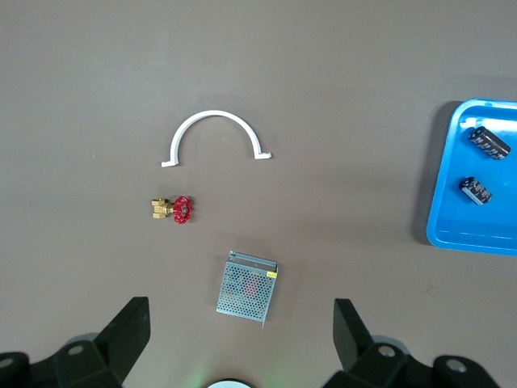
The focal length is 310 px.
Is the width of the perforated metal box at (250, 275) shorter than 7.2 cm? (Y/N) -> N
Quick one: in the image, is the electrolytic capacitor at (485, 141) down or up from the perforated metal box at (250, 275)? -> up
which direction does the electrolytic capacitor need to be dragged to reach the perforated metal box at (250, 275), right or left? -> left
